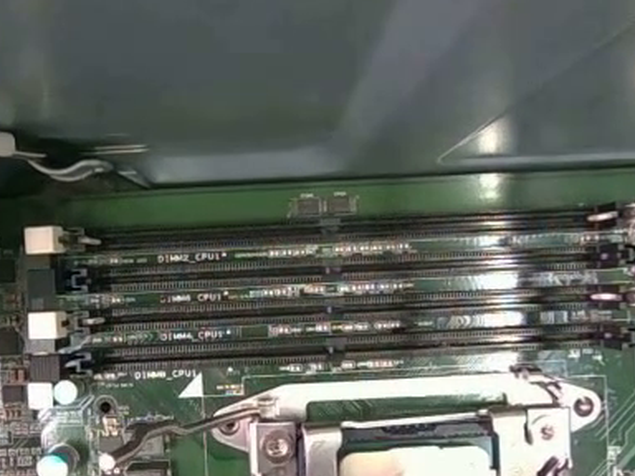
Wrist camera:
**Question:** depth from camera for pixel 518,159
(in cm)
**Answer:** It's about 17.5 cm away.

**Question:** Work out how far pixel 182,118 is from the camera's viewpoint. (in cm)
**Answer:** 12.3 cm or so.

**Question:** Given 10 cm, is pixel 414,407 nearer the camera than that? Answer yes or no.
**Answer:** No.

